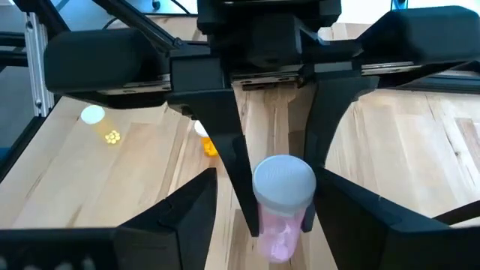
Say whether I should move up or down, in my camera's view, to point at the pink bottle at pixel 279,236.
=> In the camera picture, the vertical way to aim at the pink bottle at pixel 279,236 is down.
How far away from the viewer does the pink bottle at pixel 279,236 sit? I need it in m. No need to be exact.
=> The image puts the pink bottle at pixel 279,236 at a depth of 0.12 meters.
